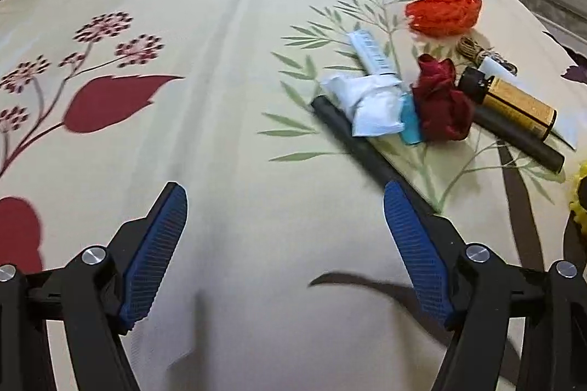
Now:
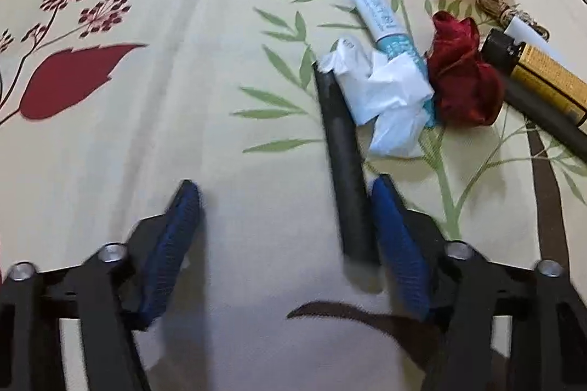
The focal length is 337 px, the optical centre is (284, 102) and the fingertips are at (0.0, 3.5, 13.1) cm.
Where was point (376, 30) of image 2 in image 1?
[372, 70]
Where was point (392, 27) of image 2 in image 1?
[385, 68]
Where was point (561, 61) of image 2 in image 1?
[525, 89]
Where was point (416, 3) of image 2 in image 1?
[405, 49]
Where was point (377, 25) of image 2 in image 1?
[373, 66]
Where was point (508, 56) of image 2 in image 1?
[479, 87]
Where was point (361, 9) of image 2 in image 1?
[360, 54]
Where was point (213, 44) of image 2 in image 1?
[239, 79]
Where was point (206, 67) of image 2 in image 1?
[235, 97]
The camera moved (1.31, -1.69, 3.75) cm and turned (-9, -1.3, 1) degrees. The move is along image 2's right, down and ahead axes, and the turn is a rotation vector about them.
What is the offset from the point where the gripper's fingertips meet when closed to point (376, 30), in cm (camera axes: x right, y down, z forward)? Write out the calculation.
Match in image 1: (372, 70)
Lens distortion: too large to triangulate
Depth by eye ≈ 16.4 cm
Right of the camera ≈ 4.7 cm
Down from the camera ≈ -3.6 cm
From the fingertips = (right, down, depth) - fingertips = (4.7, -3.6, 16.4) - (0.0, 3.5, 13.1) = (4.7, -7.1, 3.3) cm
Would closing now pinch that exact spot? no
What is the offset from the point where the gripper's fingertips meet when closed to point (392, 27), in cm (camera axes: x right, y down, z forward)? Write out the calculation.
Match in image 1: (385, 68)
Lens distortion: too large to triangulate
Depth by eye ≈ 16.2 cm
Right of the camera ≈ 5.5 cm
Down from the camera ≈ -3.8 cm
From the fingertips = (right, down, depth) - fingertips = (5.5, -3.8, 16.2) - (0.0, 3.5, 13.1) = (5.5, -7.3, 3.1) cm
Would closing now pinch that exact spot? no
